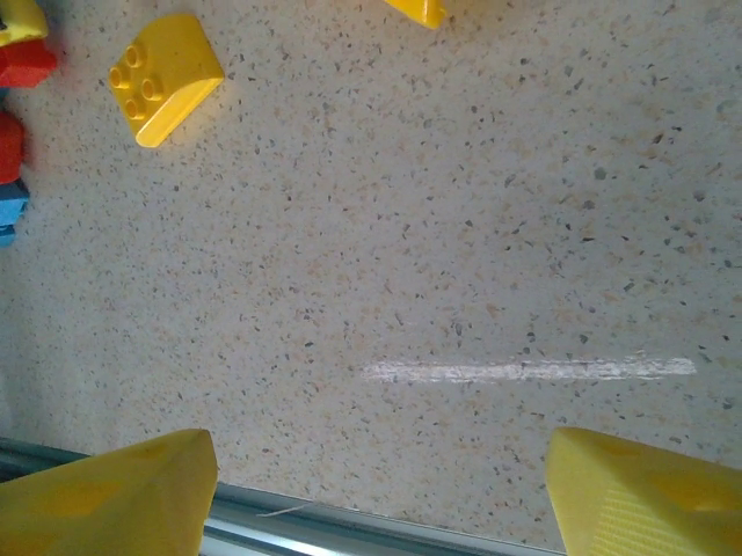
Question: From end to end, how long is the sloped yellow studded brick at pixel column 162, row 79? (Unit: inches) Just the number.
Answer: 2.1

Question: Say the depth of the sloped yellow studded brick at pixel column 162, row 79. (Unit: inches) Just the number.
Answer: 7.8

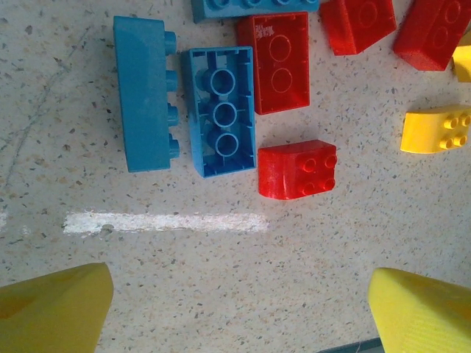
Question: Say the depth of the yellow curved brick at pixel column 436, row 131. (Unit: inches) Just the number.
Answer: 8.5

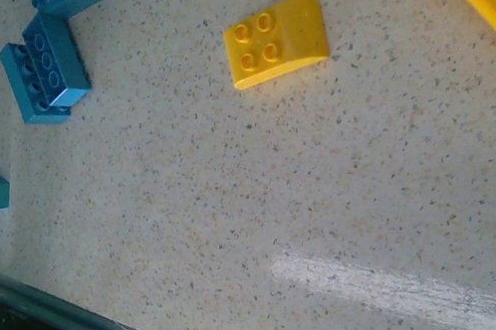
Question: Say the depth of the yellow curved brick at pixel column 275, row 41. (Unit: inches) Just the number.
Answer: 8.3

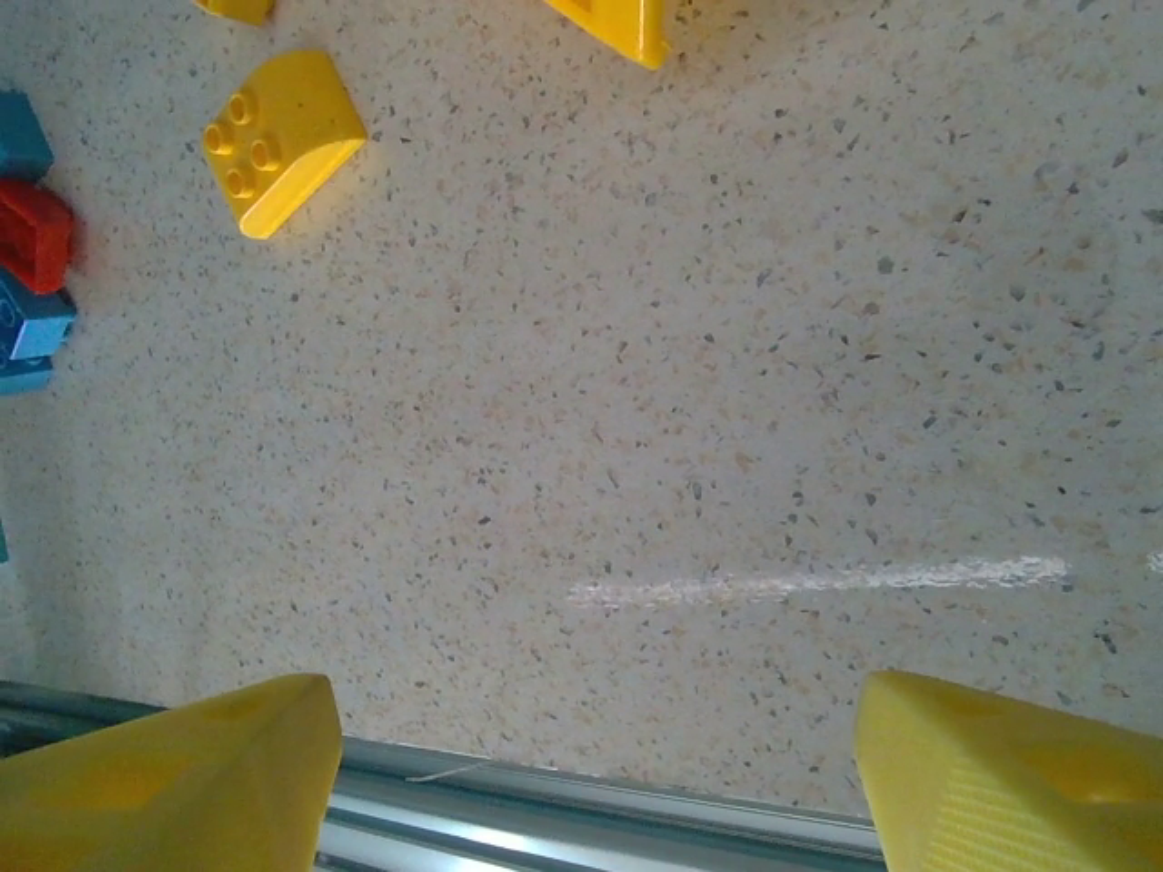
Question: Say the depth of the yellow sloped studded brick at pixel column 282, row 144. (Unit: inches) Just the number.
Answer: 8.7

